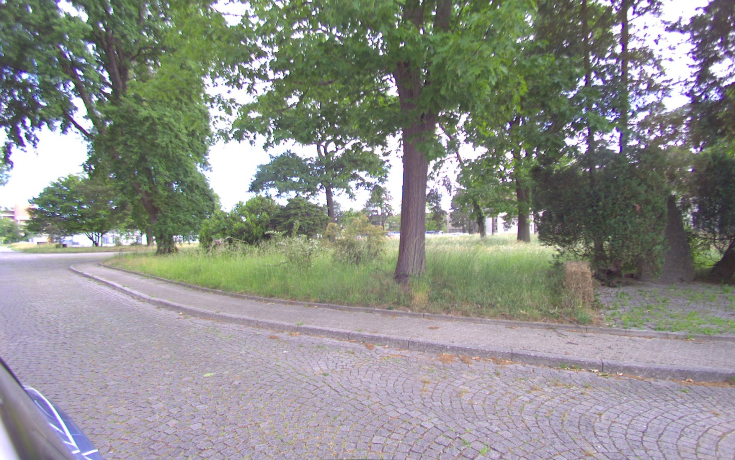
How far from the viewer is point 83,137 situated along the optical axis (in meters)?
26.5

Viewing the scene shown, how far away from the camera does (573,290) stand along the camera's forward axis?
6.67 m

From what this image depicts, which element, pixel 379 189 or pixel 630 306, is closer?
pixel 630 306

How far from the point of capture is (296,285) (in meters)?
9.04

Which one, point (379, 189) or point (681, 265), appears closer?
point (681, 265)

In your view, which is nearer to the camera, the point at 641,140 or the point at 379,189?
the point at 641,140

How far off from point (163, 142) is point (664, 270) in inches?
889

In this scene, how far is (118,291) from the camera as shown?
38.8 ft

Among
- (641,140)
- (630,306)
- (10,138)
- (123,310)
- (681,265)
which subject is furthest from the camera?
(10,138)

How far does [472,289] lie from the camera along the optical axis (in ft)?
25.1

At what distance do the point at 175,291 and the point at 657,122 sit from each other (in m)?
13.5

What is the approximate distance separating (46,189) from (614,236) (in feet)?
233

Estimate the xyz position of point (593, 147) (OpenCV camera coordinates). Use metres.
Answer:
(5.46, -1.86, 9.00)

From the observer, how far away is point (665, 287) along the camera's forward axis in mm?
9130

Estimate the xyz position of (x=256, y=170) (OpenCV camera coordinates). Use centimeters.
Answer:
(-776, -413, 2807)

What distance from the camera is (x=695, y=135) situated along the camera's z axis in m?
10.9

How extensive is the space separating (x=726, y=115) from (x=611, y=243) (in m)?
5.42

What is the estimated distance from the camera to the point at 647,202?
29.2ft

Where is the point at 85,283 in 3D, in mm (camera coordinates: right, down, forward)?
(-10125, 1954, 14002)

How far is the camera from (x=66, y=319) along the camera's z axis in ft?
24.0

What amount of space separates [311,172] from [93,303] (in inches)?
831

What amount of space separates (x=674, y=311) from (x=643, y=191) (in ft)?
11.0

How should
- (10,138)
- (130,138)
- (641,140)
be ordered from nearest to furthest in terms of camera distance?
1. (641,140)
2. (130,138)
3. (10,138)
